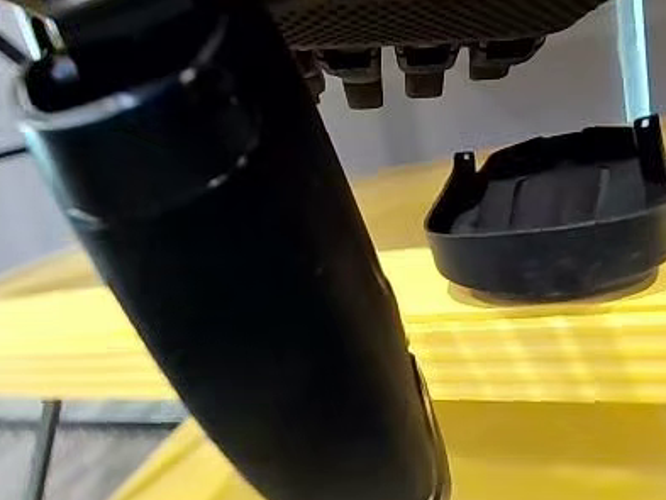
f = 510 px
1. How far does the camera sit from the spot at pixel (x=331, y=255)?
Approx. 67 millimetres
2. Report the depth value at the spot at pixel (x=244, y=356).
Approx. 67 millimetres
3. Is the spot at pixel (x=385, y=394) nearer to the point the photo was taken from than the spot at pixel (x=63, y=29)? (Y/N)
N
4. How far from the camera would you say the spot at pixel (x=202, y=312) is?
Approx. 64 millimetres
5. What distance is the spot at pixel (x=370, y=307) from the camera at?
Approx. 74 millimetres
